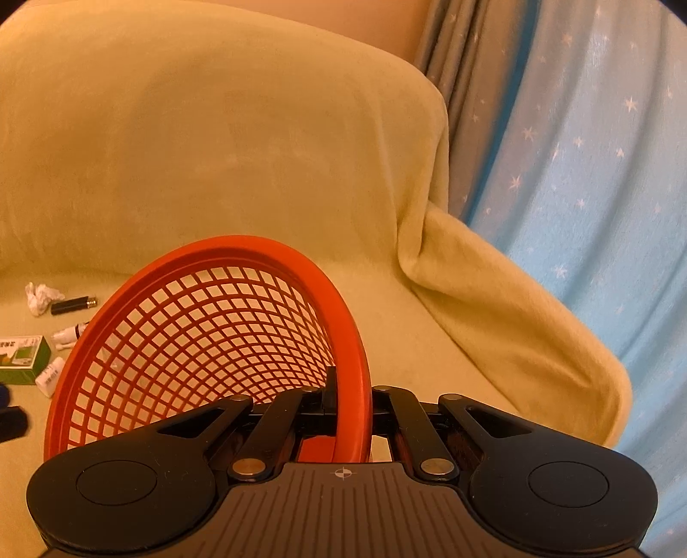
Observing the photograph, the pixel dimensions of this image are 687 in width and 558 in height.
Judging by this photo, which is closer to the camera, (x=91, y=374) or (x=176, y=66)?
(x=91, y=374)

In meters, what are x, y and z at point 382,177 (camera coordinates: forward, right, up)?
(0.560, 0.087, 0.223)

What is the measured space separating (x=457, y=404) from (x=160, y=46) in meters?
0.47

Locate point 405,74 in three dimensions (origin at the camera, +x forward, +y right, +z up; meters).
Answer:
(0.487, 0.131, 0.415)

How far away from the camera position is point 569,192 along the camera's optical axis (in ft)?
1.52

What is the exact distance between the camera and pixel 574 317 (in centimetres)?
39.9

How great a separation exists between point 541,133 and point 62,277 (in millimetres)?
887

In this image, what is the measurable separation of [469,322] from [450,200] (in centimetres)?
31.8

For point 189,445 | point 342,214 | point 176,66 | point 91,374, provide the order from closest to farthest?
1. point 189,445
2. point 91,374
3. point 176,66
4. point 342,214

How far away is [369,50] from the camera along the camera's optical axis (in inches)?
17.42

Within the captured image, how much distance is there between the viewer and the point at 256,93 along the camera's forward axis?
37.9cm

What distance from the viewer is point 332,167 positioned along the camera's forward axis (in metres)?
0.51

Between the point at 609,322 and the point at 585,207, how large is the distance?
0.698 feet

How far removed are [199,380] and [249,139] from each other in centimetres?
35.6

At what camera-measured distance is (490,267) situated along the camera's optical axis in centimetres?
50.7

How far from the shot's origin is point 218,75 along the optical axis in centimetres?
33.6

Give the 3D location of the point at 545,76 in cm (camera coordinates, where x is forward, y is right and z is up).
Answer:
(42.9, 42.0, 44.5)

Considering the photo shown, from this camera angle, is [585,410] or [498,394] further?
[498,394]

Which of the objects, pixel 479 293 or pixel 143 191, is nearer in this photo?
pixel 143 191

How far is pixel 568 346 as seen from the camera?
0.39 m

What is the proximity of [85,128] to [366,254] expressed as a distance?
55.3cm

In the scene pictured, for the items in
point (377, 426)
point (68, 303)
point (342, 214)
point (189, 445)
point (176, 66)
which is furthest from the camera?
point (342, 214)

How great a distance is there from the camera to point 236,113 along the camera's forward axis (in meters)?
0.38
